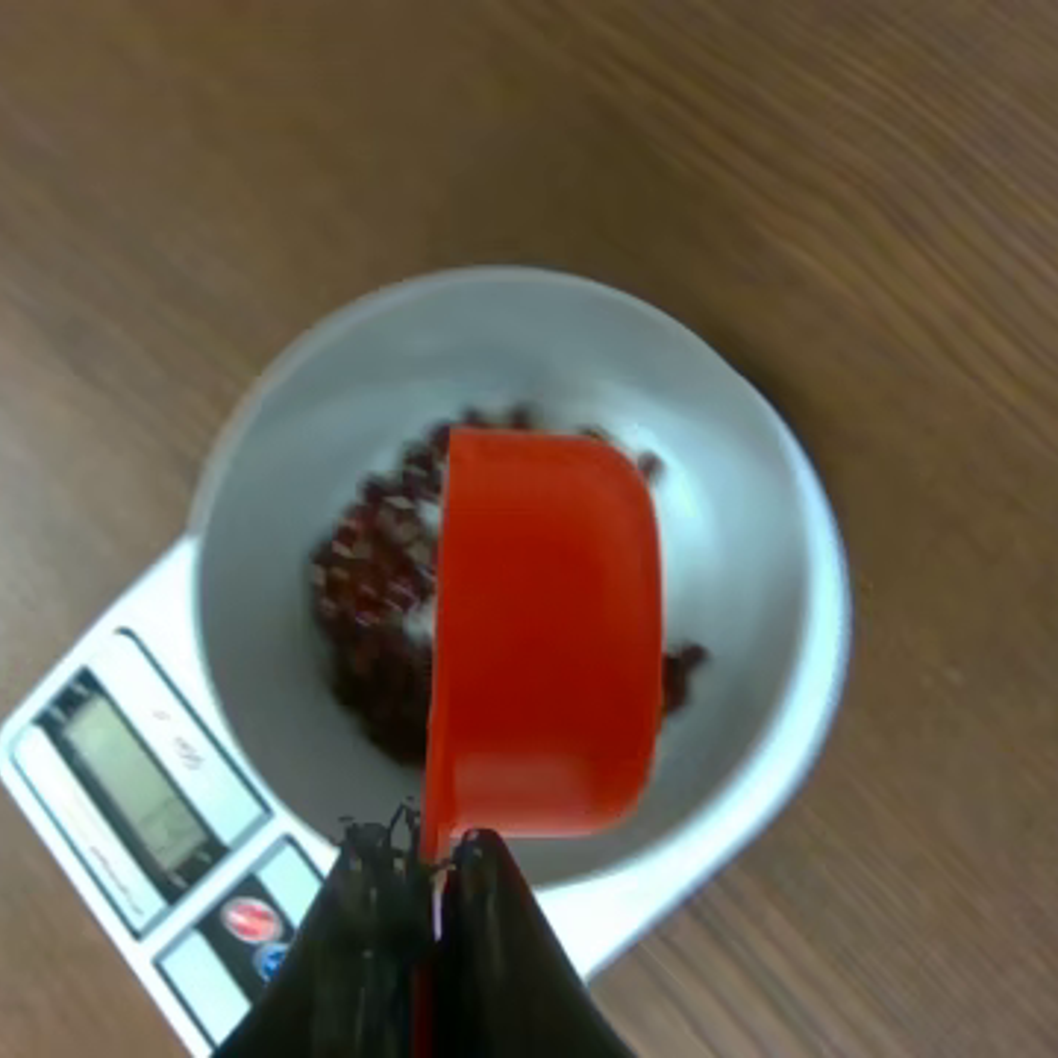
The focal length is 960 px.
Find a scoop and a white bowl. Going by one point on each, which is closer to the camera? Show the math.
Scoop: pixel (551, 636), depth ≈ 12.8 cm
White bowl: pixel (486, 339), depth ≈ 20.8 cm
Comparison: 12.8 < 20.8
Closer to the camera: scoop
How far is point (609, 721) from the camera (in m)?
0.129
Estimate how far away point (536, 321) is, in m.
0.199
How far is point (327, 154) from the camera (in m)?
0.299
